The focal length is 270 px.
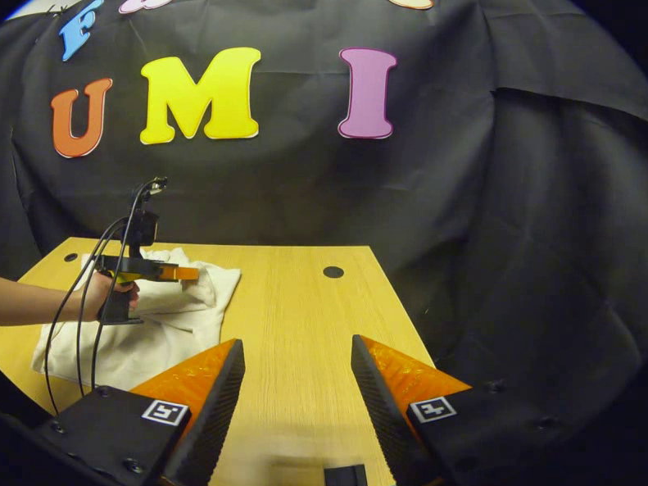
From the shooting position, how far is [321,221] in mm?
815

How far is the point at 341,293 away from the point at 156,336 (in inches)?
17.08

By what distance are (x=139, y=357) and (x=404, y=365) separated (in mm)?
467

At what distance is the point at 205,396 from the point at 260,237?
29.42 inches

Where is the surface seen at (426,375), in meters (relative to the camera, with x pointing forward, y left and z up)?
(0.102, -0.049, -0.070)

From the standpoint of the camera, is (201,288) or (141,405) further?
(201,288)

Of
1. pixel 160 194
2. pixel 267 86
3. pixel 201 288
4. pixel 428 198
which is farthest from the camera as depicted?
pixel 428 198

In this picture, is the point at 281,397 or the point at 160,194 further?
the point at 160,194

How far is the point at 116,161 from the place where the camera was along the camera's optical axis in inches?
23.47

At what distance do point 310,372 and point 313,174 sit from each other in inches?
22.81

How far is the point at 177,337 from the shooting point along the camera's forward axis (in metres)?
0.415

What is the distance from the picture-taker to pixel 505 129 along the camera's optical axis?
631mm

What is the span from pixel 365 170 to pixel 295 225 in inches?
11.35

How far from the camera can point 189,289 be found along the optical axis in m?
0.487

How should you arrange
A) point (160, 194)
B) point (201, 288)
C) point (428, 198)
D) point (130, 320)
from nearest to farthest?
point (130, 320) → point (201, 288) → point (160, 194) → point (428, 198)

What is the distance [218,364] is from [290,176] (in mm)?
677

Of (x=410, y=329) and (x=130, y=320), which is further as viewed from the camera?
(x=410, y=329)

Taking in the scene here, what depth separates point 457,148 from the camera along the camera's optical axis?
0.748m

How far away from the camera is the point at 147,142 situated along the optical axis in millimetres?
593

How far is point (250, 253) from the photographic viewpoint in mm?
772

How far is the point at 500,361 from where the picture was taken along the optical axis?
619 millimetres

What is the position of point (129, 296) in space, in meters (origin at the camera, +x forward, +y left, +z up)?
(0.322, 0.300, -0.101)

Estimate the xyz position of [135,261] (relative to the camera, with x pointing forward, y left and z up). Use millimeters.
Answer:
(303, 265, -35)
